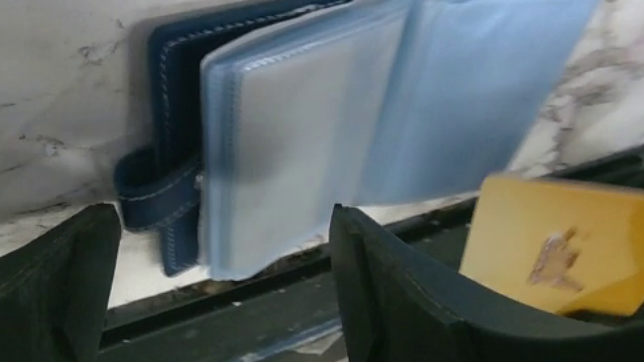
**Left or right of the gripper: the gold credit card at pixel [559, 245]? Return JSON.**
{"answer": "right"}

